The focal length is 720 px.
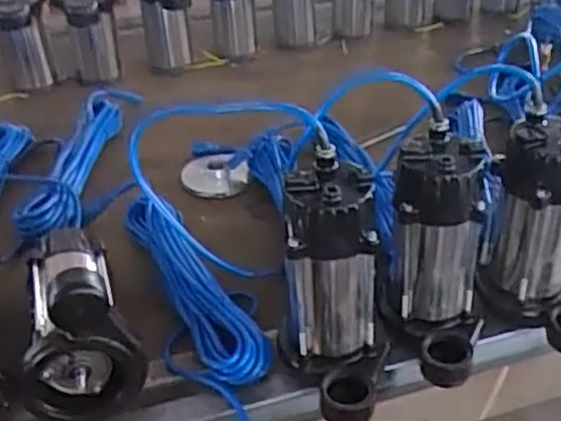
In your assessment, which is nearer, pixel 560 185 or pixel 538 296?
pixel 560 185

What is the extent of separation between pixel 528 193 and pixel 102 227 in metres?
0.584

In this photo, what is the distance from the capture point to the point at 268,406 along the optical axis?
0.793 metres

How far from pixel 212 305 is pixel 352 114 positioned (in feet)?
1.644

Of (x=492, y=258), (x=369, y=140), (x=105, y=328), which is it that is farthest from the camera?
(x=369, y=140)

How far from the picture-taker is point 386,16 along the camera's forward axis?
1.760 metres

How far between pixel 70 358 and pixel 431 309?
397 mm

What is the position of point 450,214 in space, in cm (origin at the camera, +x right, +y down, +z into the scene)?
(17.5, 0.4, 73.2)

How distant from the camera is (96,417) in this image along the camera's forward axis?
0.777 meters

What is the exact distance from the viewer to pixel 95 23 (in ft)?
4.616

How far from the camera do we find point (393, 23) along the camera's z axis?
1664 mm

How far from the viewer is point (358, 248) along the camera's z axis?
2.282 feet

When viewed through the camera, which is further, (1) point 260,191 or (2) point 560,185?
(1) point 260,191

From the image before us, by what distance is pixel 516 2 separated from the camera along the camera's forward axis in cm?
175.9

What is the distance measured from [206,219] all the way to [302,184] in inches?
14.41

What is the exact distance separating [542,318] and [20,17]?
104.8cm

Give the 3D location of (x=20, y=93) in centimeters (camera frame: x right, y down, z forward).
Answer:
(-51.0, -23.0, 143.8)

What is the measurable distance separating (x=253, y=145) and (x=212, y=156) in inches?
2.96

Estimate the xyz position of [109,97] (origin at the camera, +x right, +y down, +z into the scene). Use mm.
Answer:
(-309, -205, 1319)

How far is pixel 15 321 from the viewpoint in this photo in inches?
37.83

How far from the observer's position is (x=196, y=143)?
4.035ft

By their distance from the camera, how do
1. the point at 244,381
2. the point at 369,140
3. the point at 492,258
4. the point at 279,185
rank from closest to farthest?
the point at 244,381
the point at 492,258
the point at 279,185
the point at 369,140

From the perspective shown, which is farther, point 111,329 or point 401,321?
point 401,321
